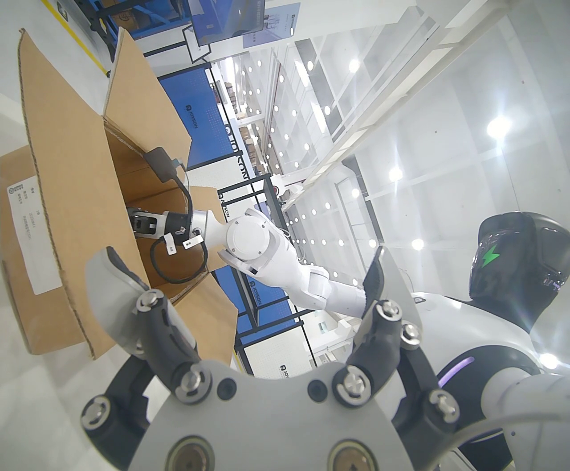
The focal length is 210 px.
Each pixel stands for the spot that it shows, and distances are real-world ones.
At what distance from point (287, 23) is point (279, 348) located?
187.45 inches

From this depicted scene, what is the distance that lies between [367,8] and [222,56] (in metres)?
2.289

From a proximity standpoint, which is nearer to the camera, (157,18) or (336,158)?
(157,18)

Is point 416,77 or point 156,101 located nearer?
point 156,101

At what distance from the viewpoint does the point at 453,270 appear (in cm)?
416.5

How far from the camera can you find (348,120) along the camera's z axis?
516.7 centimetres

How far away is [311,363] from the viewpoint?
11.368ft

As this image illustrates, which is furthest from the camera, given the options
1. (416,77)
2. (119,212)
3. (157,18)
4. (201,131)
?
(416,77)

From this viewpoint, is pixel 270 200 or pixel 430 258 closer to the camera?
pixel 270 200

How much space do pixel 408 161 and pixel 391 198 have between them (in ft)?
2.991

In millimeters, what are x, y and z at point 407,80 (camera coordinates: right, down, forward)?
(2630, -3086, 3941)

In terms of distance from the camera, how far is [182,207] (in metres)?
0.524

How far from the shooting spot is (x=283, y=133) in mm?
7230

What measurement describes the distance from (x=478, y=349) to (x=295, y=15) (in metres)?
4.057

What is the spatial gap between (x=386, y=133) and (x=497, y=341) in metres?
5.903

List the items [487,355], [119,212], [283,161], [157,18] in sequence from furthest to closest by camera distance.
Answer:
[283,161] > [157,18] > [487,355] > [119,212]

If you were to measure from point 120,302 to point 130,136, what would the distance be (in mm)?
299

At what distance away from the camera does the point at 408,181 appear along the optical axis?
4.731m

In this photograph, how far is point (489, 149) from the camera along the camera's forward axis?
11.210 feet

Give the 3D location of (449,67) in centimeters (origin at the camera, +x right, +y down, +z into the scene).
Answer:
(328.3, -318.8, 361.5)

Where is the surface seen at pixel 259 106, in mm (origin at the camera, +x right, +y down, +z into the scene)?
(-424, -4247, 6716)

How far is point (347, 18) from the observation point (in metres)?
3.023

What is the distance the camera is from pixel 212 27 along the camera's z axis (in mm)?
2147
